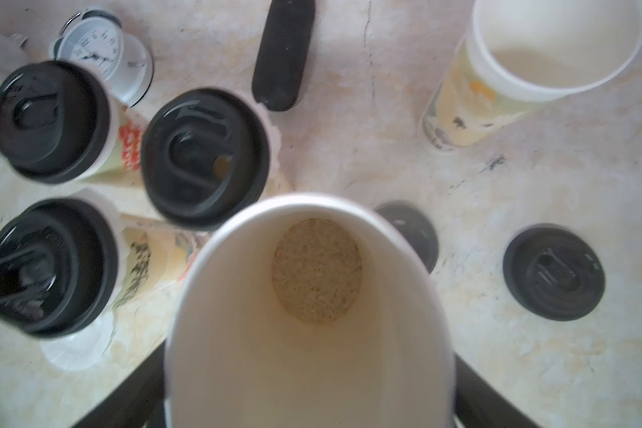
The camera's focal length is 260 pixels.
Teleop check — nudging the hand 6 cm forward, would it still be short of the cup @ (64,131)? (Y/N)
Y
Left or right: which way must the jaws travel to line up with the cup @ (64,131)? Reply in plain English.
Relative to my fingers, the cup @ (64,131) is on my left.
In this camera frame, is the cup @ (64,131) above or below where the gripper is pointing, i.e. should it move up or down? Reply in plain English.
The gripper, to aim squarely at the cup @ (64,131), must move in the image up.
